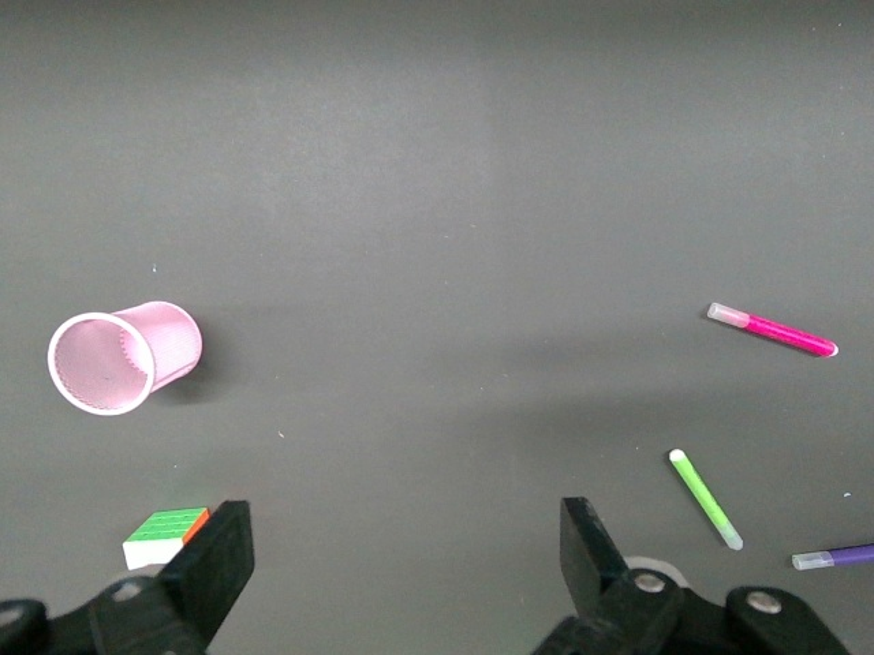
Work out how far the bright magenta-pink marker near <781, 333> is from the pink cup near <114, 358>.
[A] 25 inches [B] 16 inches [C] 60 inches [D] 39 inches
[A]
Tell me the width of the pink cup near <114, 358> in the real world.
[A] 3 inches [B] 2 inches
[A]
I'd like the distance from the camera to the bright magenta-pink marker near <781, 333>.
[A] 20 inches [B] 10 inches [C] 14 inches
[A]
